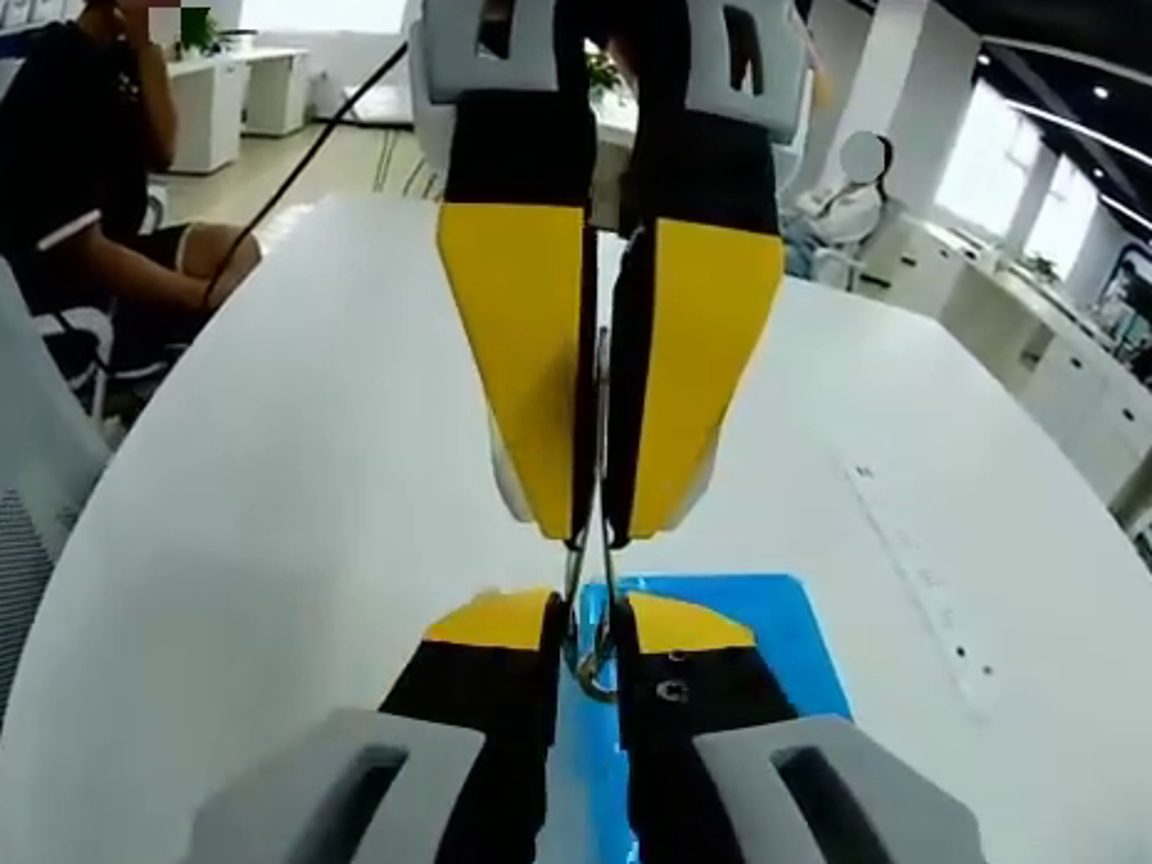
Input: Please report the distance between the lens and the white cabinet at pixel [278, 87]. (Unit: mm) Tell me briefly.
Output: Somewhere near 3052 mm.
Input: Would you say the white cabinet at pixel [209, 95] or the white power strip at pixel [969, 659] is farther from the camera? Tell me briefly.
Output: Probably the white cabinet.
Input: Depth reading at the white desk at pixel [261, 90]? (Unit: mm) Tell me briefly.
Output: 3002 mm, roughly.
